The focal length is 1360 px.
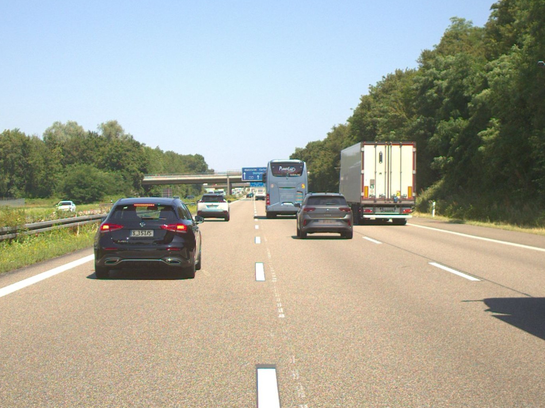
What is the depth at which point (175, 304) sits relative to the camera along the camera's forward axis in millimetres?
18528

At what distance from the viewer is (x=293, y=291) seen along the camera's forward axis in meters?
20.9

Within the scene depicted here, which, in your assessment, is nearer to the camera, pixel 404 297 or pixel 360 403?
pixel 360 403

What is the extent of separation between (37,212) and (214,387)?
26968mm

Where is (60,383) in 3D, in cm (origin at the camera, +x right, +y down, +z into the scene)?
(-169, 142, 1077)

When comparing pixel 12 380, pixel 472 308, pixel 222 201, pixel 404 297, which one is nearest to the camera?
pixel 12 380

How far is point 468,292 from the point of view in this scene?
20461mm

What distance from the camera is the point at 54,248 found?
31.8 metres

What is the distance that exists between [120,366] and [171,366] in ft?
1.48

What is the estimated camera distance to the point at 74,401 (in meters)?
9.87

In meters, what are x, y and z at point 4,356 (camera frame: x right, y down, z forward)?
(-2.47, 1.40, 12.48)

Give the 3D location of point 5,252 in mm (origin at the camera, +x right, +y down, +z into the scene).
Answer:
(-5421, 984, 27482)

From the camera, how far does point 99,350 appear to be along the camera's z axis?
13046mm

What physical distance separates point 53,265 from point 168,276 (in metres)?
3.65

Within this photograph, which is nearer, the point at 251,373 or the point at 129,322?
the point at 251,373

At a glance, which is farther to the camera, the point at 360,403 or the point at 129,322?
the point at 129,322

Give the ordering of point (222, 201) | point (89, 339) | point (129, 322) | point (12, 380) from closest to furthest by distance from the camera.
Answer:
point (12, 380) < point (89, 339) < point (129, 322) < point (222, 201)

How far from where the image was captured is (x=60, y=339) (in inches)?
548

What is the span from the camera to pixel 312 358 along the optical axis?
40.7 feet

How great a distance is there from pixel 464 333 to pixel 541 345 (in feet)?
4.37

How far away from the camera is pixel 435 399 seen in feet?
33.0

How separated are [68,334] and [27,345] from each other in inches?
42.3

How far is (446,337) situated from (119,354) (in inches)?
144
